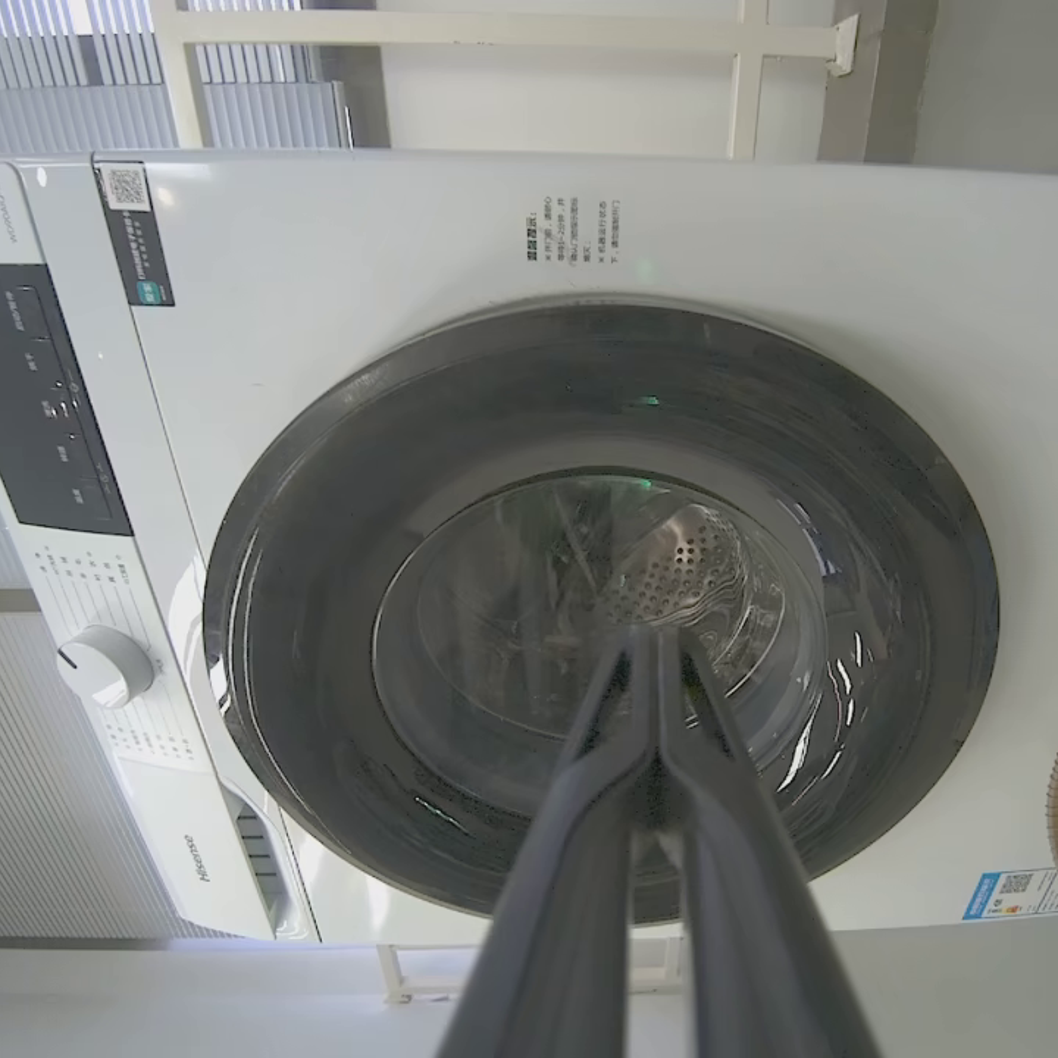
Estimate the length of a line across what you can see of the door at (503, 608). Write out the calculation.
Real size ~ 41.2 cm
Endpoints: (224, 640), (989, 553)
Size in pixels = sqrt((989 - 224)**2 + (640 - 553)**2) = 770 px
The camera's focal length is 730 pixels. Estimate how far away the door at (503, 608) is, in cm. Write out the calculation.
Distance from the camera = focal length * real size / size in pixels = 730 * 41.2 / 770 = 39.1 cm
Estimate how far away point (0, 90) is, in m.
1.13
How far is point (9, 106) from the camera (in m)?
1.15
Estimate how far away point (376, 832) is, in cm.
48.8
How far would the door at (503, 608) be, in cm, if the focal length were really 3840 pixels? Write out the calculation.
Distance from the camera = focal length * real size / size in pixels = 3840 * 41.2 / 770 = 205.5 cm
